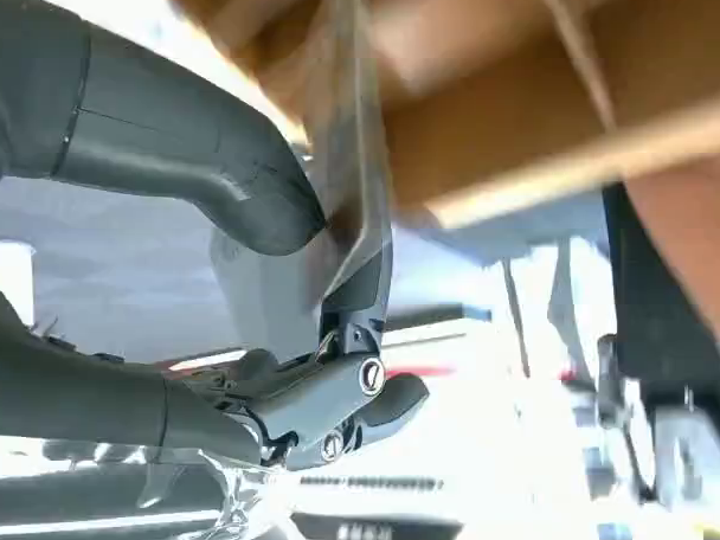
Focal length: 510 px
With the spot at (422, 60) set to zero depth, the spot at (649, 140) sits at -0.04 m.
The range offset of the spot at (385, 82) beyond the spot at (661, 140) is 0.05 m.
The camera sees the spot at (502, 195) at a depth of 0.22 m.
